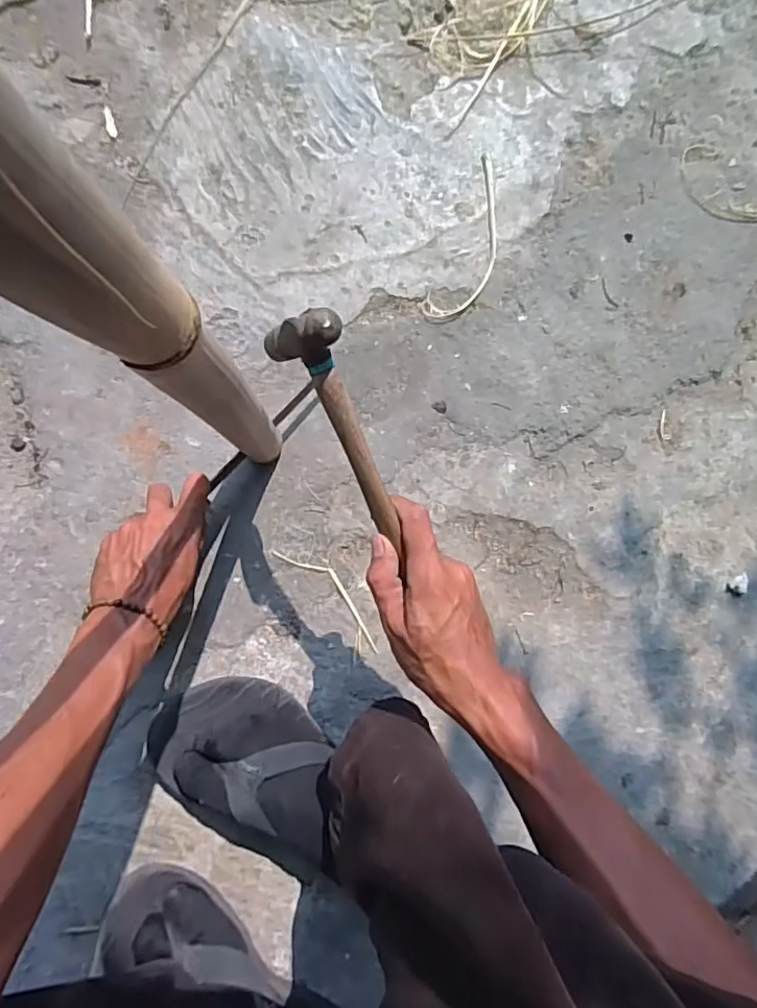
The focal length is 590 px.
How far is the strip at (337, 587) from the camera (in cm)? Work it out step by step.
Edge pixels: (272, 550), (378, 652)
Actual size: about 14.7 cm
Size in the image = sqrt((378 - 272)^2 + (652 - 550)^2) = 147 px
Depth = focal length * actual size / size in the image = 590 * 14.7 / 147 = 59.0 cm
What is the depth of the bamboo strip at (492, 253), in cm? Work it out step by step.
Edge pixels: (492, 161), (426, 319)
Actual size: about 18.2 cm
Size in the image = sqrt((492 - 426)^2 + (319 - 161)^2) = 171 px
Depth = focal length * actual size / size in the image = 590 * 18.2 / 171 = 62.8 cm
